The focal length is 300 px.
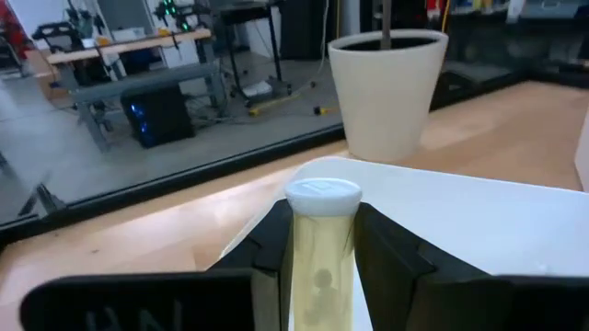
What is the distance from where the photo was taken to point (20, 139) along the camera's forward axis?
10.374 ft

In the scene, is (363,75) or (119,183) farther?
(119,183)

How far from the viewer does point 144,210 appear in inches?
13.87

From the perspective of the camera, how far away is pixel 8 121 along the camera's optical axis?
11.668 ft

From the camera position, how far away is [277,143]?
42.9cm

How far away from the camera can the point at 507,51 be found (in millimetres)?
1836

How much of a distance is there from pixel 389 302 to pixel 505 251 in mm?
164

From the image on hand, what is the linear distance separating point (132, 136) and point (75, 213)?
302.8cm

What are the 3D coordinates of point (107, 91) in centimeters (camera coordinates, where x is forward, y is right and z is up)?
(256.1, -164.9, 67.0)

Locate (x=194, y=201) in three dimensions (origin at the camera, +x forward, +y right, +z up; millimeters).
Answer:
(355, -122, -40)

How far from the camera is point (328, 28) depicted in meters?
4.199

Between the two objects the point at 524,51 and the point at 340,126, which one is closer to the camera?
the point at 340,126

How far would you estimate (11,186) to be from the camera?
7.649 feet

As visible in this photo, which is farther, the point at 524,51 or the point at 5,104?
the point at 5,104

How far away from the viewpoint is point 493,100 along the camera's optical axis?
511 mm

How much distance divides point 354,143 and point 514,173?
183mm

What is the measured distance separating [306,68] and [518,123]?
4.121 metres
